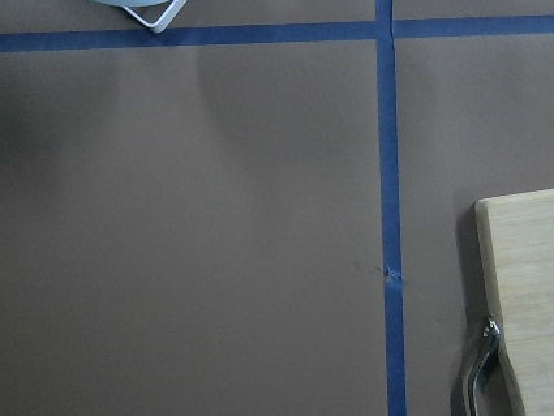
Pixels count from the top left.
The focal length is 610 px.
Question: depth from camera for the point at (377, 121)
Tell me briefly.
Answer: The depth of the point at (377, 121) is 32.4 centimeters.

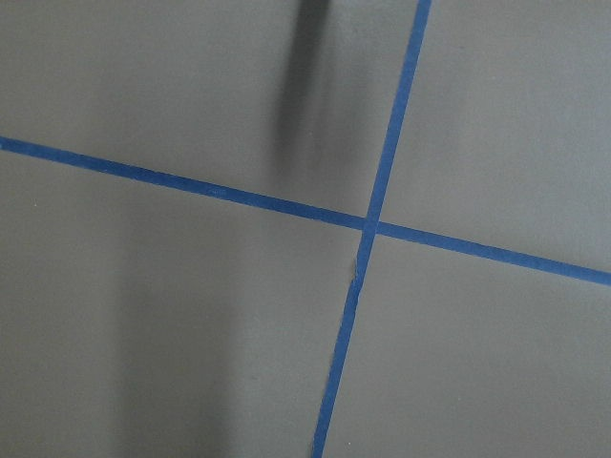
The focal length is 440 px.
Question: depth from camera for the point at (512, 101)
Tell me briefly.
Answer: The depth of the point at (512, 101) is 33.7 centimeters.

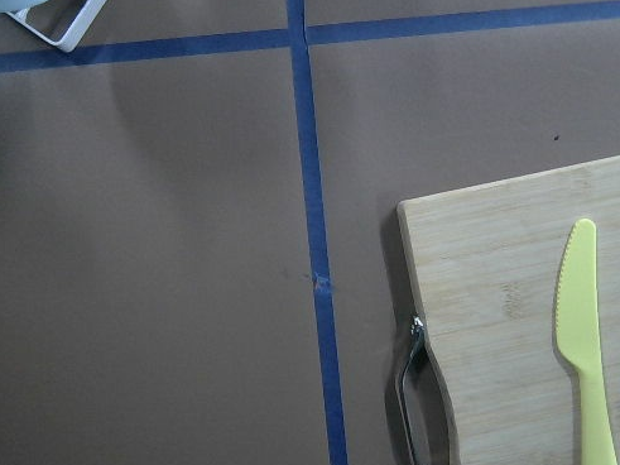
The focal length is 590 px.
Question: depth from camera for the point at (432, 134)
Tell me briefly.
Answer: The depth of the point at (432, 134) is 32.0 centimeters.

